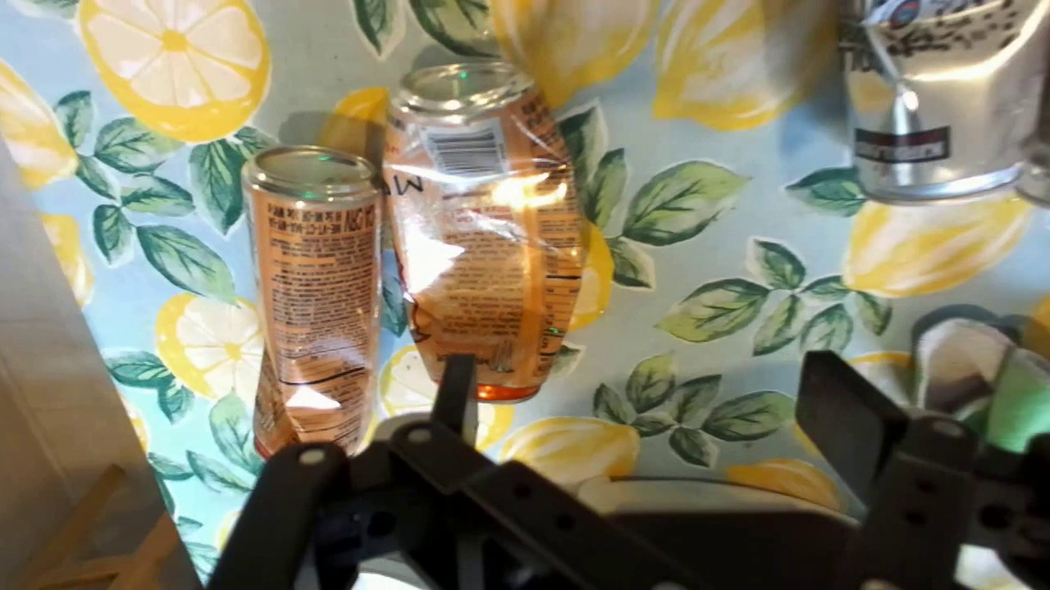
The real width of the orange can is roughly 3.3 in.
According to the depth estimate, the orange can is 10.0 in from the camera.
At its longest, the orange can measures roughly 5.9 in.
